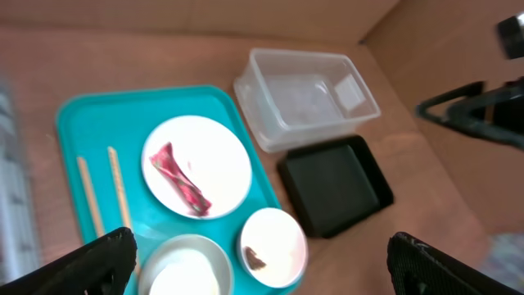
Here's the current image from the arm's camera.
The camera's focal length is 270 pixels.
(1) how much do we shift the wrist sideways to center the fingers on the plate near (210, 154)
A rough figure will do.
Solution: Left 97 millimeters
(2) how much do we shift the wrist sideways to center the fingers on the white bowl near (272, 234)
A rough figure will do.
Solution: Right 16 millimeters
(3) What's the along-axis gap between the gripper tips and the plate near (210, 154)? A rough figure will do.
Solution: Approximately 364 millimeters
(4) Please estimate how far the white bowl near (272, 234) lies ahead of the gripper tips along its pointing axis. A rough figure will do.
Solution: Approximately 285 millimeters
